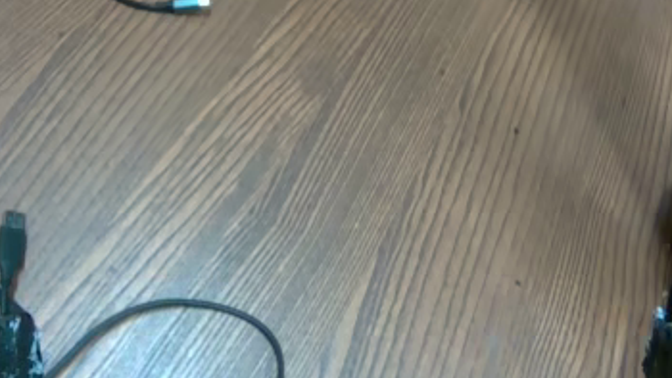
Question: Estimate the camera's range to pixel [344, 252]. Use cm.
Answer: 43.8 centimeters

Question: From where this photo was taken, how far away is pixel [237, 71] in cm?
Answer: 48.5 centimeters

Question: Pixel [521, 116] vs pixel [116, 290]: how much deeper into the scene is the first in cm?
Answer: 11.1 centimeters

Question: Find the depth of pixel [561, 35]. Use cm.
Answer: 56.0 centimeters

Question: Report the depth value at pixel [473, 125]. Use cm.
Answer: 50.0 centimeters

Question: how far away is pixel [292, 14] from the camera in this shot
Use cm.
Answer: 51.8 centimeters

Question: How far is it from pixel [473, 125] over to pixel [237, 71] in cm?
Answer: 19.3 centimeters

